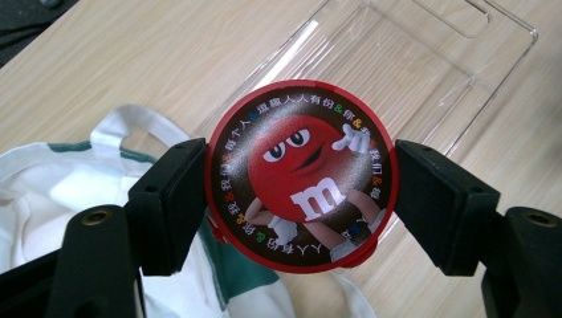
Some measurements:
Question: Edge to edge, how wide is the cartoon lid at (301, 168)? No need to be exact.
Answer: About 6cm across.

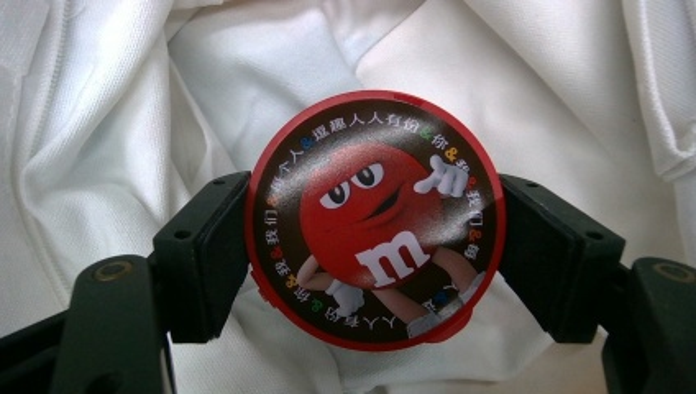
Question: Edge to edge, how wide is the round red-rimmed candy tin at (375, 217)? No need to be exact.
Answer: About 6cm across.

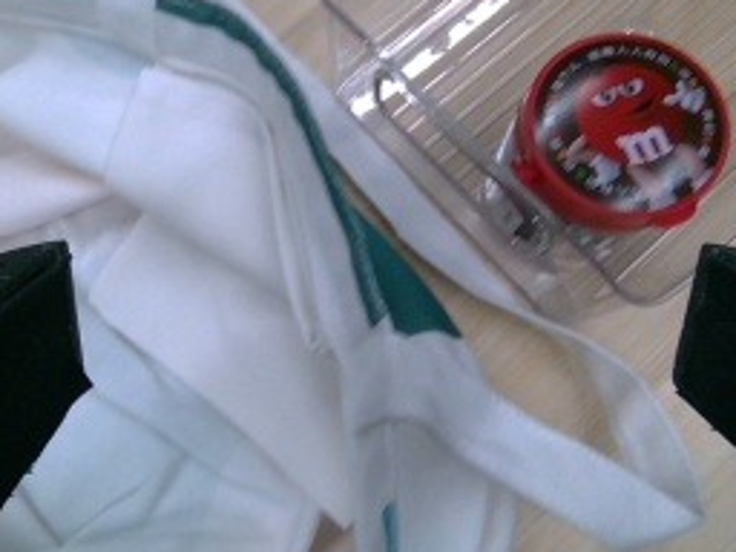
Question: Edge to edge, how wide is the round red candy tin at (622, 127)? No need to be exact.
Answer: About 6cm across.

